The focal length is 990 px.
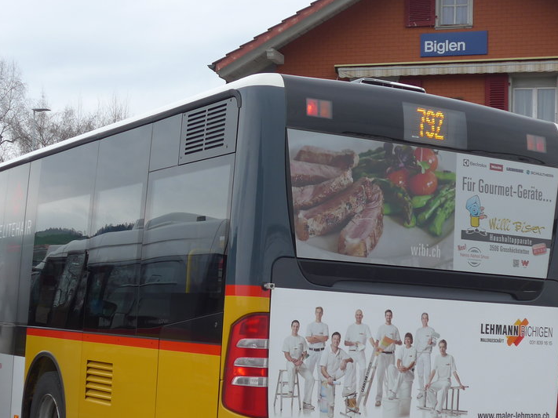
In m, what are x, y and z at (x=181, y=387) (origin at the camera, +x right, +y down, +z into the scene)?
(-0.60, 1.10, 6.12)

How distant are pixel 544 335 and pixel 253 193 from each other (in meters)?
2.47

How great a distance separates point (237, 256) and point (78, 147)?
3253mm

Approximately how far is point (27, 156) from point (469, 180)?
16.0 ft

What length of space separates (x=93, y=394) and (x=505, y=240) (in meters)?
3.23

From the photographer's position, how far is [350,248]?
240 inches

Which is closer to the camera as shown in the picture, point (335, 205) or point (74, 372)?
point (335, 205)

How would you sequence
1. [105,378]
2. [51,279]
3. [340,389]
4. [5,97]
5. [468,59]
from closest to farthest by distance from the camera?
[340,389] < [105,378] < [51,279] < [468,59] < [5,97]

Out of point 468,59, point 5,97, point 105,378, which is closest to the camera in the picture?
point 105,378

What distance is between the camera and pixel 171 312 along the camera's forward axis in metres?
6.39

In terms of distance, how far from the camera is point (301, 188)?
5.98 metres

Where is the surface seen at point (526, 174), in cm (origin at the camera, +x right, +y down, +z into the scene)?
(173, -24, 694)

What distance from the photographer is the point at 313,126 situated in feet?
20.0

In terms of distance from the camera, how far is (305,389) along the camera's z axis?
19.2ft

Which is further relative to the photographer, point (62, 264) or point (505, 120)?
point (62, 264)

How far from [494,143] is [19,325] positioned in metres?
4.80

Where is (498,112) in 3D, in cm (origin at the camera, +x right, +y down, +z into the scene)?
(153, -67, 692)

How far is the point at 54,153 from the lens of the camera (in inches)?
357

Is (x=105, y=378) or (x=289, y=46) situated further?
(x=289, y=46)

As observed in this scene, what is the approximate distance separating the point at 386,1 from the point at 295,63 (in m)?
2.55

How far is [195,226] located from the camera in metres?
6.31

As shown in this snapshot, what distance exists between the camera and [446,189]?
21.4 ft

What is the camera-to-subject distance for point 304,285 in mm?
5885
